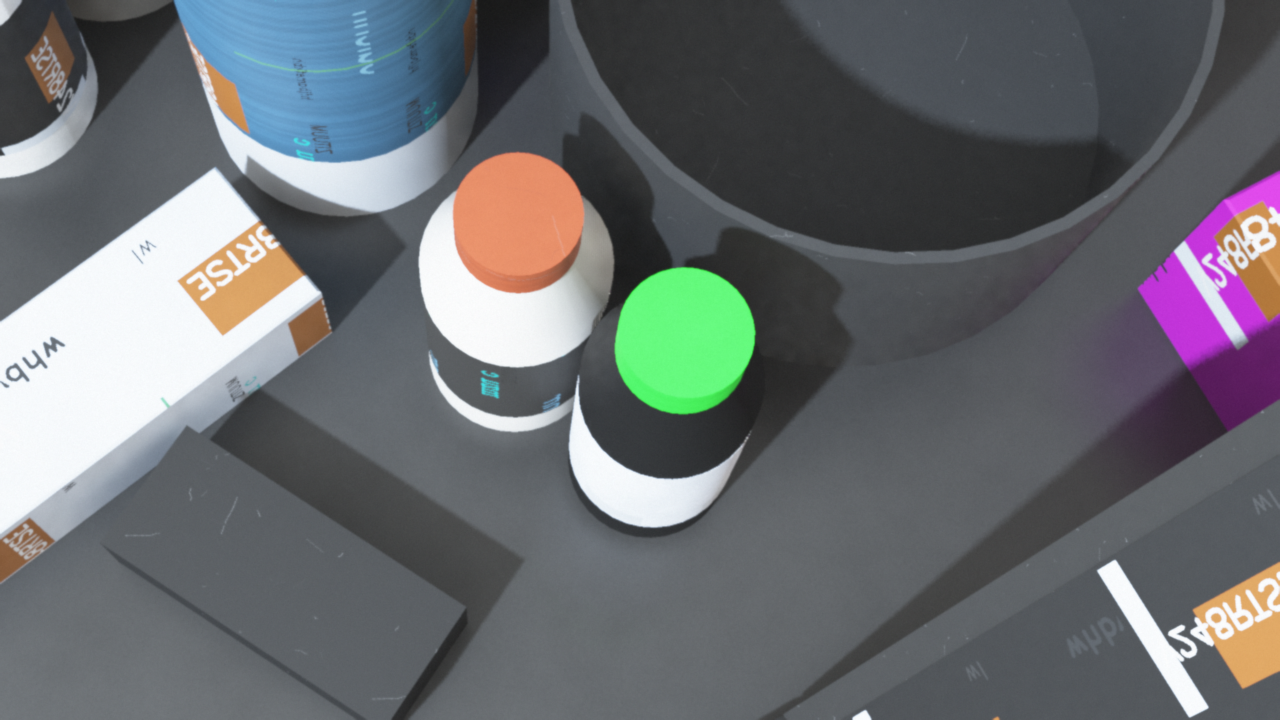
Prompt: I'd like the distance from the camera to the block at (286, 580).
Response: 50.6 centimetres

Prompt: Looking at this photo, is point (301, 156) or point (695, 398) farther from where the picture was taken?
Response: point (301, 156)

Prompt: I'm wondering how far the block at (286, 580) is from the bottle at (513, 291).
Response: 10.5 centimetres

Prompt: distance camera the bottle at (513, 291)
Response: 45.9 centimetres

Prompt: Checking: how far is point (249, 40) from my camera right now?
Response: 45.9 centimetres

